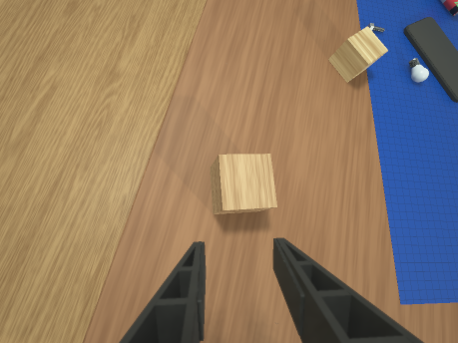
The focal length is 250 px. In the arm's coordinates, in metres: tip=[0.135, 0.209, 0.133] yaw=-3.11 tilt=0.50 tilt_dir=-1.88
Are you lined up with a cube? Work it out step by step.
Cube: at (357, 54)
Going straight down, the gripper lands at: (198, 241)
Offset right in the image: about 0.204 m
Offset up in the image: about 0.222 m
Image right, in the arm's axes = (cos(yaw), sin(yaw)) = (cos(-3.11), sin(-3.11)) = (-1.000, -0.032)
Image up, in the arm's axes = (-sin(yaw), cos(yaw)) = (0.032, -1.000)
Move = offset right * image right + offset up * image up = 0.204 * (-1.000, -0.032) + 0.222 * (0.032, -1.000) = (-0.197, -0.229) m
Target = tip + move = (0.135, 0.209) + (-0.197, -0.229) = (-0.062, -0.020) m
Distance to move = sqrt((-0.197)^2 + (-0.229)^2) = 0.302 m
Lined up (within 0.02 m)? 0.302 >= 0.02, so no
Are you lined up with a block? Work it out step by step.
Block: at (242, 183)
Going straight down, the gripper lands at: (198, 241)
Offset right in the image: about 0.037 m
Offset up in the image: about 0.052 m
Image right, in the arm's axes = (cos(yaw), sin(yaw)) = (cos(-3.11), sin(-3.11)) = (-1.000, -0.032)
Image up, in the arm's axes = (-sin(yaw), cos(yaw)) = (0.032, -1.000)
Move = offset right * image right + offset up * image up = 0.037 * (-1.000, -0.032) + 0.052 * (0.032, -1.000) = (-0.035, -0.053) m
Target = tip + move = (0.135, 0.209) + (-0.035, -0.053) = (0.100, 0.156) m
Distance to move = sqrt((-0.035)^2 + (-0.053)^2) = 0.064 m
Lined up (within 0.02 m)? 0.064 >= 0.02, so no
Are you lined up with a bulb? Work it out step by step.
Bulb: at (418, 71)
Going straight down, the gripper lands at: (198, 241)
Offset right in the image: about 0.327 m
Offset up in the image: about 0.226 m
Image right, in the arm's axes = (cos(yaw), sin(yaw)) = (cos(-3.11), sin(-3.11)) = (-1.000, -0.032)
Image up, in the arm's axes = (-sin(yaw), cos(yaw)) = (0.032, -1.000)
Move = offset right * image right + offset up * image up = 0.327 * (-1.000, -0.032) + 0.226 * (0.032, -1.000) = (-0.320, -0.236) m
Target = tip + move = (0.135, 0.209) + (-0.320, -0.236) = (-0.185, -0.027) m
Distance to move = sqrt((-0.320)^2 + (-0.236)^2) = 0.398 m
Lined up (within 0.02 m)? 0.398 >= 0.02, so no
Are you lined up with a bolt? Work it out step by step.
Bolt: at (375, 28)
Going straight down, the gripper lands at: (198, 241)
Offset right in the image: about 0.279 m
Offset up in the image: about 0.302 m
Image right, in the arm's axes = (cos(yaw), sin(yaw)) = (cos(-3.11), sin(-3.11)) = (-1.000, -0.032)
Image up, in the arm's axes = (-sin(yaw), cos(yaw)) = (0.032, -1.000)
Move = offset right * image right + offset up * image up = 0.279 * (-1.000, -0.032) + 0.302 * (0.032, -1.000) = (-0.269, -0.311) m
Target = tip + move = (0.135, 0.209) + (-0.269, -0.311) = (-0.134, -0.102) m
Distance to move = sqrt((-0.269)^2 + (-0.311)^2) = 0.411 m
Lined up (within 0.02 m)? 0.411 >= 0.02, so no
